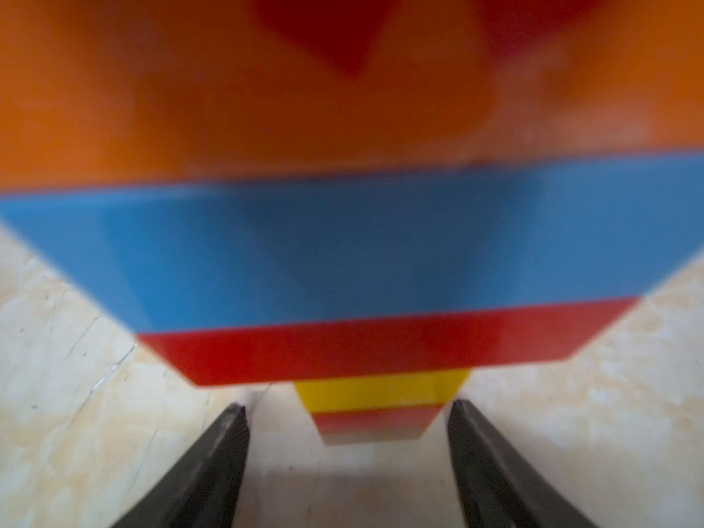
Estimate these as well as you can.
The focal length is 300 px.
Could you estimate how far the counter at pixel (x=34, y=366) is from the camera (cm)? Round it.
11
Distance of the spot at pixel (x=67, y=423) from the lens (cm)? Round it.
10
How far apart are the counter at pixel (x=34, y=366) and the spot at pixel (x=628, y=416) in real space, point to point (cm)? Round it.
22
